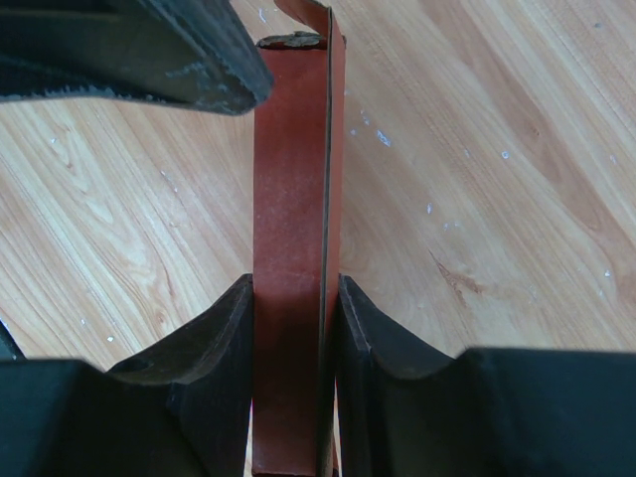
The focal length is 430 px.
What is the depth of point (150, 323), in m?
0.211
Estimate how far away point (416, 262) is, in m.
0.195
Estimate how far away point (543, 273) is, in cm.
18.9
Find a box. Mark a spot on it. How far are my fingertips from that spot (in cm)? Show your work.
Where the fingertips would meet: pixel (276, 287), depth ~ 14.9 cm
Box: pixel (294, 179), depth ~ 11.7 cm
Forward = object depth - fingertip depth = 11.7 - 14.9 = -3.2 cm
Right of the fingertips ~ 0.6 cm
Down from the fingertips ~ -3.4 cm
Distance = sqrt(forward**2 + right**2 + down**2) = sqrt((-3.2)**2 + 0.6**2 + (-3.4)**2) = 4.7 cm
